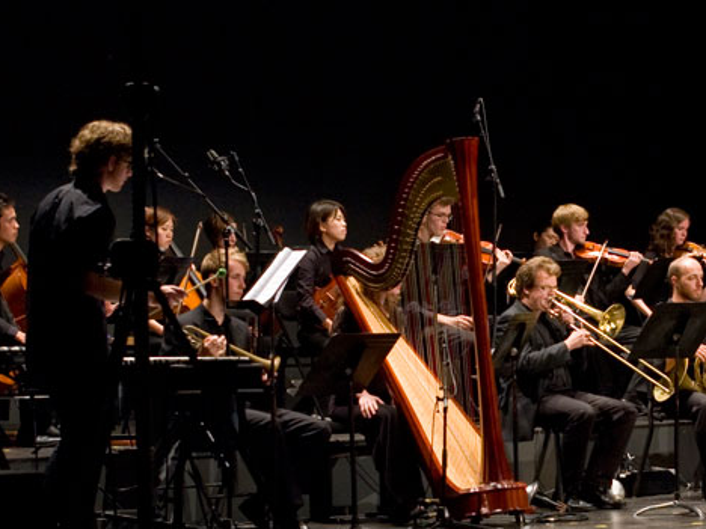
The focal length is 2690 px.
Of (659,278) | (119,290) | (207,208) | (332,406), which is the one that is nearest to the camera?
(119,290)

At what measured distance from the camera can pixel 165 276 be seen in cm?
1176

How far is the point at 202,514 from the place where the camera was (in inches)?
490

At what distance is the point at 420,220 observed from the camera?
35.3 feet

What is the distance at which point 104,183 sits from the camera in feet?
29.3

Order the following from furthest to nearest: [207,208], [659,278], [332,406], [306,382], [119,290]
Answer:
[207,208], [659,278], [332,406], [306,382], [119,290]

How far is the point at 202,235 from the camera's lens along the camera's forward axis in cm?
1938

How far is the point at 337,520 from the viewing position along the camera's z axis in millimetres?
13354

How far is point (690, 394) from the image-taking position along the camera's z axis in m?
15.4

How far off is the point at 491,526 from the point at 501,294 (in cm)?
671

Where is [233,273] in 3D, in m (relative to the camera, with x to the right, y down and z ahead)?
(-0.59, 0.04, 13.25)

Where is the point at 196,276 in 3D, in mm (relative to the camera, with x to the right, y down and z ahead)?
(-846, 65, 14578)

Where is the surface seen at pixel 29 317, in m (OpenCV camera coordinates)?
(-1.03, 0.17, 8.56)

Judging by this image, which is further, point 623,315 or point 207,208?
point 207,208

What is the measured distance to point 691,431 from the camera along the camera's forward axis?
1667 cm

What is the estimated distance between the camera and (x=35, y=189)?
18.2 meters

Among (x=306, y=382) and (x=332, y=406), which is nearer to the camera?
(x=306, y=382)

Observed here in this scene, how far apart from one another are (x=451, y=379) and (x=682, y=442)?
4702 millimetres

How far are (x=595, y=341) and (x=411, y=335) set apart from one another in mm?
1947

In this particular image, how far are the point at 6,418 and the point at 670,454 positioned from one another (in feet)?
13.3

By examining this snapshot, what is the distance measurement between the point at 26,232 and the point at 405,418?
257 inches

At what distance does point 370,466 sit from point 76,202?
5641 millimetres

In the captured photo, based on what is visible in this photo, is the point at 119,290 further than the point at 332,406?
No
